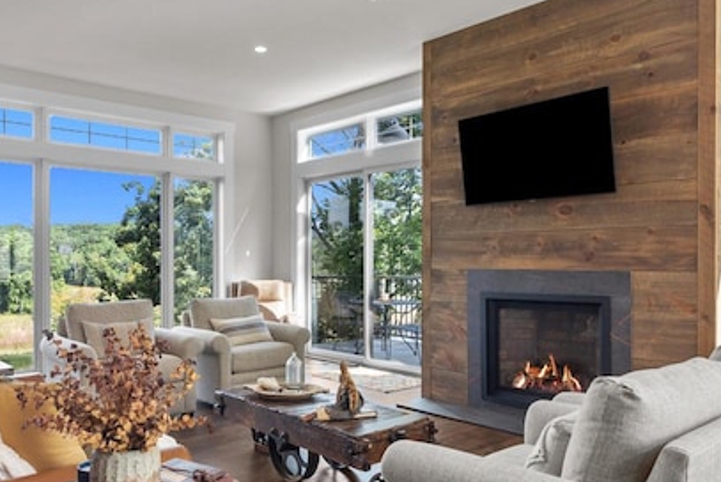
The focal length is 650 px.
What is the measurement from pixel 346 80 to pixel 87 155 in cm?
278

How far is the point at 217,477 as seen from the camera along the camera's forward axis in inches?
69.8

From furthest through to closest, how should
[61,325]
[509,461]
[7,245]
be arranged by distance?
[7,245]
[61,325]
[509,461]

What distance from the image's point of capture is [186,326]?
555 centimetres

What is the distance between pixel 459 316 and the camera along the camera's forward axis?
5312 millimetres

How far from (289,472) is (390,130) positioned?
4.32 metres

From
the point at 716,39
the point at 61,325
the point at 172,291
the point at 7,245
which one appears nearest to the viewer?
the point at 716,39

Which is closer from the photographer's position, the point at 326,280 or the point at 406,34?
the point at 406,34

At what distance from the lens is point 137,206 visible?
7112 mm

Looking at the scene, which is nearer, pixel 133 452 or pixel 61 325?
pixel 133 452

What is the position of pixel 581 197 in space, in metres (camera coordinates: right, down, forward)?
(1.49, -0.28, 4.59)

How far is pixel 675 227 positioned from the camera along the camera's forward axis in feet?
13.6

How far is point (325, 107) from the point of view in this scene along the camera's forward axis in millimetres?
7608

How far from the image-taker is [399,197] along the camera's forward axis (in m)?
6.89

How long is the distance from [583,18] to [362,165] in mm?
3004

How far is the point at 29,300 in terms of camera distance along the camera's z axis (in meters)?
6.21

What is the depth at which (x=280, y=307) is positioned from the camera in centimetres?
751

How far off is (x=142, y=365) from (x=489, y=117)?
13.0ft

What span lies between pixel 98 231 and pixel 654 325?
5.32 m

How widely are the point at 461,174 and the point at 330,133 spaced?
8.96 feet

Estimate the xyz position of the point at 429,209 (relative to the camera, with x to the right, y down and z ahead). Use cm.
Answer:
(57, -25, 557)

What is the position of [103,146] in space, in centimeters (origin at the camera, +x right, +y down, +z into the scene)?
(-274, -100, 685)

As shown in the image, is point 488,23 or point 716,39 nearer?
point 716,39
